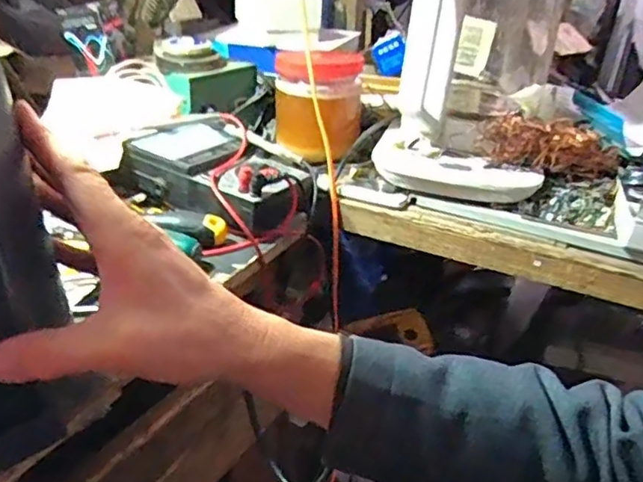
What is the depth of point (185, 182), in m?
0.550
